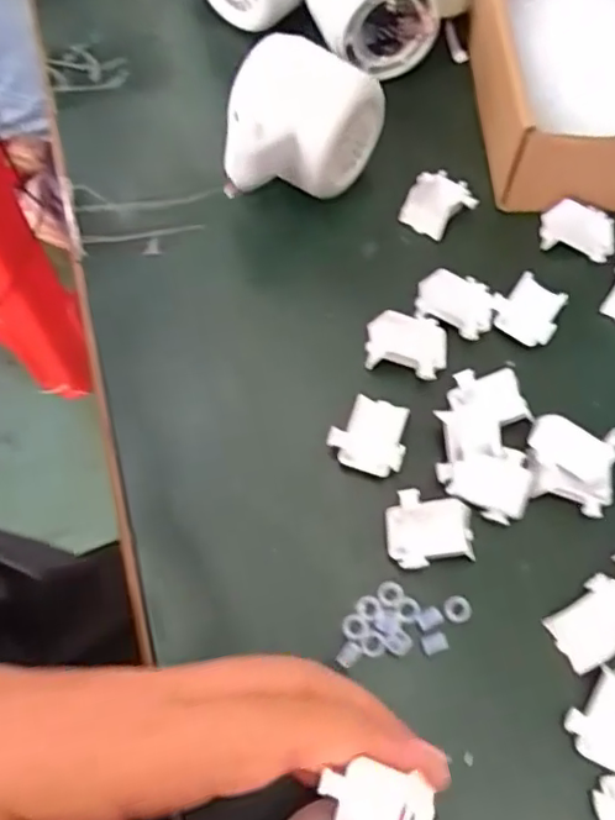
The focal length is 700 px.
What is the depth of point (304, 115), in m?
0.29
